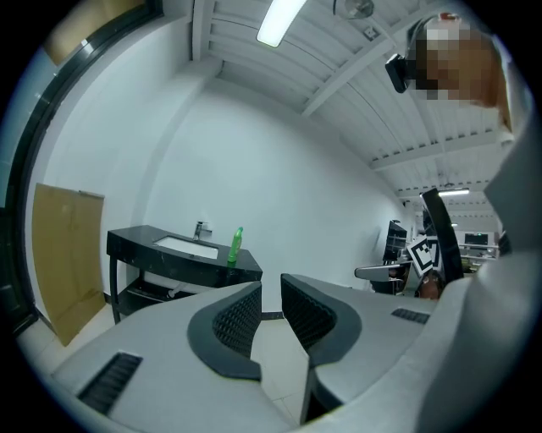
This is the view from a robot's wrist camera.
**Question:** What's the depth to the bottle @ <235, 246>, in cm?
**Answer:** 76.6

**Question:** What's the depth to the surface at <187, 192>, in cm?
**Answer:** 100.0

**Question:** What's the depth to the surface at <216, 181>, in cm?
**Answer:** 109.5

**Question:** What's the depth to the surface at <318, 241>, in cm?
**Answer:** 153.6

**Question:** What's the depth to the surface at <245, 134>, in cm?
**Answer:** 118.1

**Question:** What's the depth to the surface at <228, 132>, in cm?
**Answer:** 111.7

